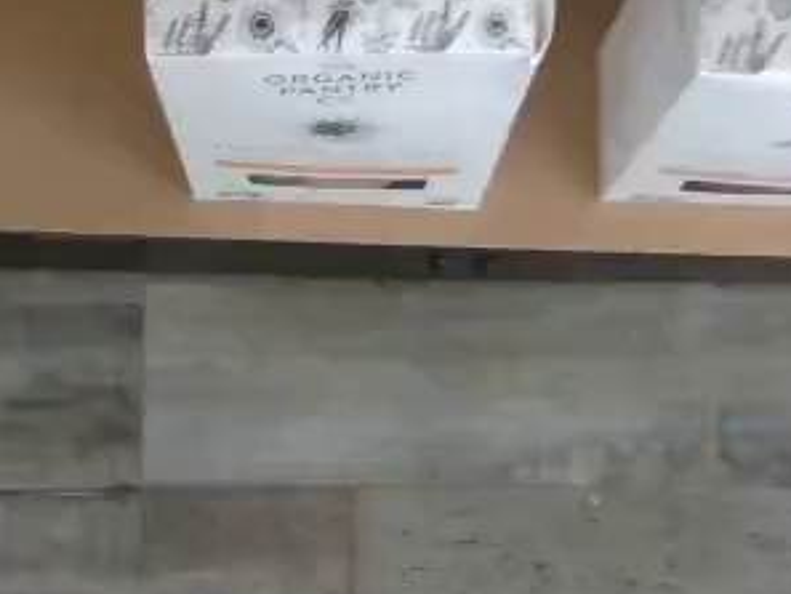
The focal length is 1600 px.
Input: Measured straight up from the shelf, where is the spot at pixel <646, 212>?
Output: About 0.0 cm.
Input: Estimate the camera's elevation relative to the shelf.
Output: About 65.6 cm.
